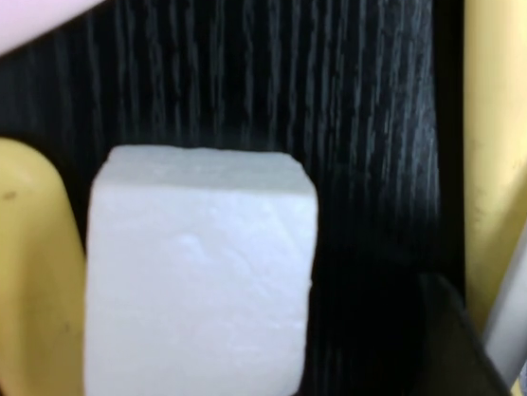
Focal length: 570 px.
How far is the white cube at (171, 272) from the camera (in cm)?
8.5
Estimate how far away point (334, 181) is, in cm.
11.3
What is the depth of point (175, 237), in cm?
8.5
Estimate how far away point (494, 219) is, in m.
0.113
